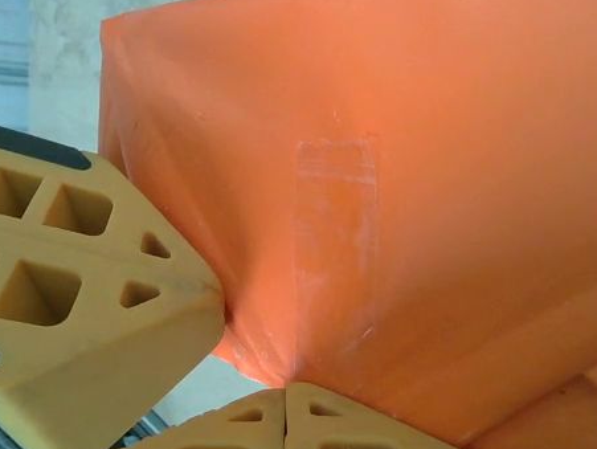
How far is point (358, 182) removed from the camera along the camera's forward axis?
7.1 centimetres

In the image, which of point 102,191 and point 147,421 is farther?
point 147,421

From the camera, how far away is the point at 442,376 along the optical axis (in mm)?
68

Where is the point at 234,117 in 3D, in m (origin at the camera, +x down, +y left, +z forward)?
(-0.018, 0.011, 0.090)

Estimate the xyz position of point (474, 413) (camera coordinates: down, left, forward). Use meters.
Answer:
(0.024, -0.022, 0.066)

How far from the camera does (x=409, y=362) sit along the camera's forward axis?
0.071 m

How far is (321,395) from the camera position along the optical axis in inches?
3.40

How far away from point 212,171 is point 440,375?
2.05 inches

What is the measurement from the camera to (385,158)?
0.068 metres

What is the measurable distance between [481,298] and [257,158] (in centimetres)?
4.2

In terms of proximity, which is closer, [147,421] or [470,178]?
[470,178]

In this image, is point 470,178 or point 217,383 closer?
point 470,178

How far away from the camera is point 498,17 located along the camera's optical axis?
6.1cm

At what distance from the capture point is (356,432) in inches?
2.91

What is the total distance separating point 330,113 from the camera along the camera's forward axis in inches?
2.90

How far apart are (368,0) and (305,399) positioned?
6.1 centimetres
